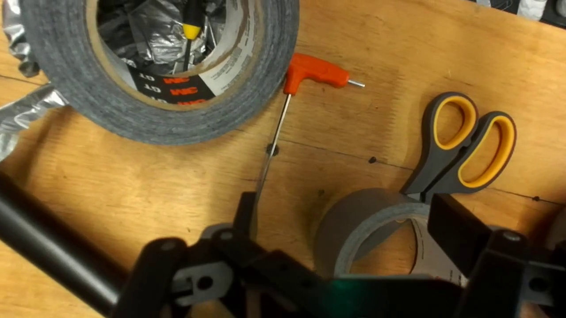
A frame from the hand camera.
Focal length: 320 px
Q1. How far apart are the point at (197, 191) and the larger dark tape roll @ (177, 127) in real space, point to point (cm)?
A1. 6.6 cm

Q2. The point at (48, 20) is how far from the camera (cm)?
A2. 13.0 cm

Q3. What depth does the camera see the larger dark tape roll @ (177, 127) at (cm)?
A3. 18.3 cm

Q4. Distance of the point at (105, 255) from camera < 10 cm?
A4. no

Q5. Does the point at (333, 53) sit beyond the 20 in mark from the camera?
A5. no

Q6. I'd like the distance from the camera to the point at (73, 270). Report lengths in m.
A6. 0.184 m

